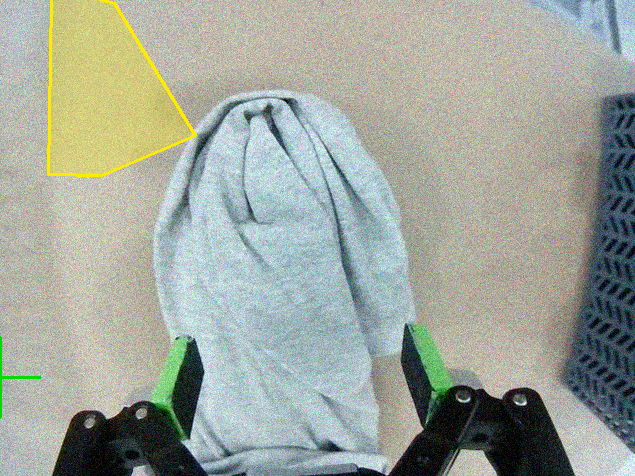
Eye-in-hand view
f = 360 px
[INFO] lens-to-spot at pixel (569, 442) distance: 309 millimeters
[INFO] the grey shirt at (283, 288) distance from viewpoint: 158 millimeters
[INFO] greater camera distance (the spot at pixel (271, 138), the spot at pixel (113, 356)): the spot at pixel (113, 356)
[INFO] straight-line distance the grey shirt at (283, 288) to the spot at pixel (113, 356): 139 millimeters
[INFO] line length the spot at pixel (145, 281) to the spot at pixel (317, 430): 135 millimeters
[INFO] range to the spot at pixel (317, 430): 196 millimeters
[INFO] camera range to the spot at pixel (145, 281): 198 millimeters
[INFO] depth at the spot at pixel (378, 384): 238 millimeters
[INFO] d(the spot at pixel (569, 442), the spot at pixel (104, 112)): 542 millimeters
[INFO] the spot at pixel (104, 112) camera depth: 173 millimeters
